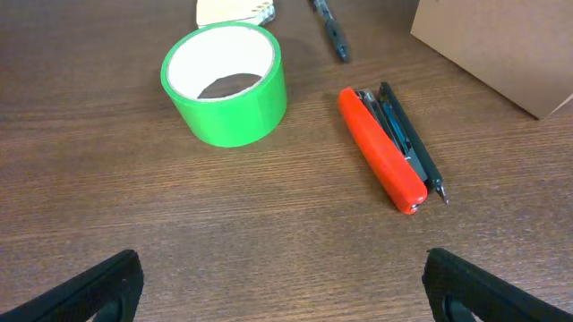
1. Please estimate how far point (140, 111) lies from point (149, 96). Measure in millimetres. No need to be exact.
18 mm
2. distance camera point (470, 111)
Options: 477 mm | 995 mm | 228 mm | 2076 mm
228 mm
3. Give me the depth of point (149, 96).
Options: 643 mm | 415 mm | 173 mm | 268 mm
268 mm
